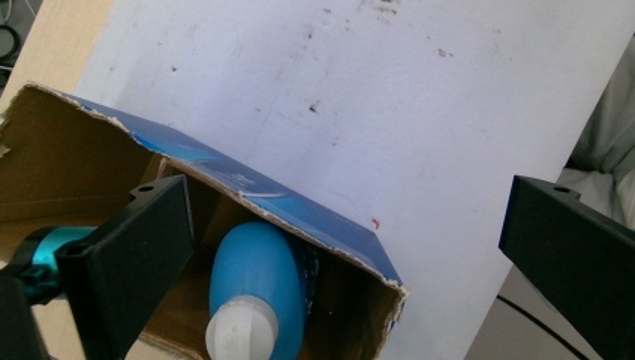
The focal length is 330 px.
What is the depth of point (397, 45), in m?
0.334
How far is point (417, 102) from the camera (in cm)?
33.4
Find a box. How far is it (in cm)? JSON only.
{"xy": [83, 150], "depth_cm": 25.0}
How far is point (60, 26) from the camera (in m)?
0.353
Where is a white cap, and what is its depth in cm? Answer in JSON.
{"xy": [241, 333], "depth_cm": 14.2}
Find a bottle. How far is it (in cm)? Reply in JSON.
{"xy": [265, 263], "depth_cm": 17.7}
